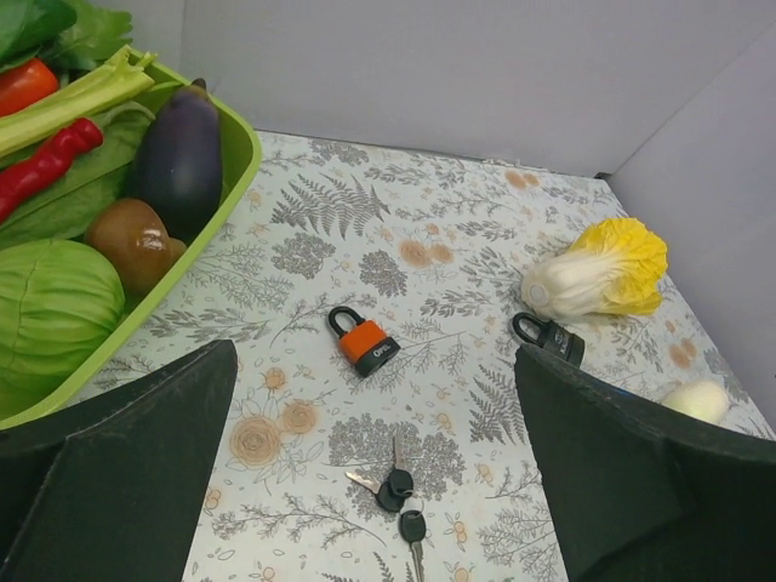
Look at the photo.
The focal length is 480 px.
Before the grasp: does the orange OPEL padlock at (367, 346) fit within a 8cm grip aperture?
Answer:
Yes.
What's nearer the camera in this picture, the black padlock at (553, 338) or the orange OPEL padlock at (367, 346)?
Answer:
The orange OPEL padlock.
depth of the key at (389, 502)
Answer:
38.4cm.
